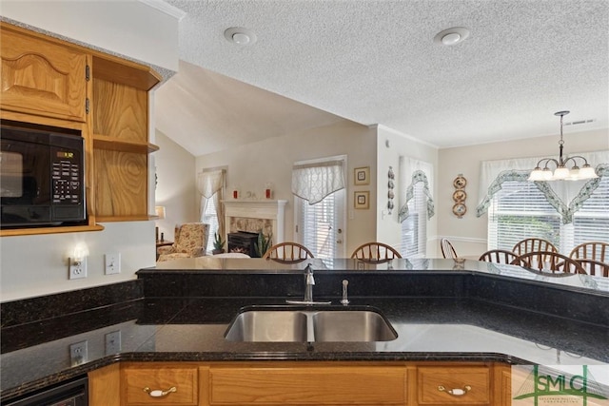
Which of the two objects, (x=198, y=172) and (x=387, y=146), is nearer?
(x=387, y=146)

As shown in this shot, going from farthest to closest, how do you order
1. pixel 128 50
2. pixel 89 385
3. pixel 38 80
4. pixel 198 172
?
pixel 198 172, pixel 128 50, pixel 38 80, pixel 89 385

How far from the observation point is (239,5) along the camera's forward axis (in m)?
1.58

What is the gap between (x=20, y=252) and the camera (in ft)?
4.39

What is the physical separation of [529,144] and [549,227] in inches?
48.9

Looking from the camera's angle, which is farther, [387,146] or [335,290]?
[387,146]

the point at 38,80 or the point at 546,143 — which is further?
the point at 546,143

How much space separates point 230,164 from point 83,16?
4812 mm

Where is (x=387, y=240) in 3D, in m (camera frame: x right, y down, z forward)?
(1.16, 0.52, 4.13)

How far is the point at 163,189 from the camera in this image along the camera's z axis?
6980 mm

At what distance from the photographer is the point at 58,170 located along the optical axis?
46.8 inches

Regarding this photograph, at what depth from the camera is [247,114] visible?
483 cm

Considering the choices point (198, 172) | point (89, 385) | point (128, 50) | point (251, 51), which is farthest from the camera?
point (198, 172)

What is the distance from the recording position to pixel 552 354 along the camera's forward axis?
1114 mm

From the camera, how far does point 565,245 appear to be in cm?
402

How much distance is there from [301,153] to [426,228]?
2490 millimetres

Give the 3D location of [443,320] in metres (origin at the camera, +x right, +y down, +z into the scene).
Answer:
(0.67, 0.57, 1.44)

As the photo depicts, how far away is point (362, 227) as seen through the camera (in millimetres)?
4059

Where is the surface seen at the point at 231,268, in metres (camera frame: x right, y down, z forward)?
(-0.45, 0.40, 1.82)

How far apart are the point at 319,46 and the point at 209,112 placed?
3.73 m

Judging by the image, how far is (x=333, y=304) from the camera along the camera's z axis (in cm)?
165

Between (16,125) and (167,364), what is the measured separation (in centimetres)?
112

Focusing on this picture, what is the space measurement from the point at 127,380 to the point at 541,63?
309 centimetres
